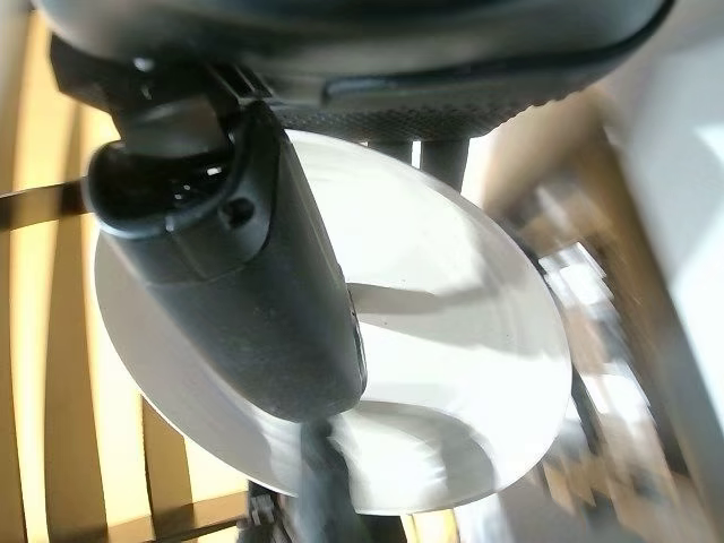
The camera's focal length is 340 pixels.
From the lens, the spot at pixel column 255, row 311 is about 62 mm away.
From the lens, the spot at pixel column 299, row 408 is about 87 mm away.
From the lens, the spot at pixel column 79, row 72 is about 45 mm away.
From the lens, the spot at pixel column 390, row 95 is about 53 mm away.
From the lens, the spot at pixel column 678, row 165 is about 94 mm away.
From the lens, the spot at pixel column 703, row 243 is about 100 mm away.
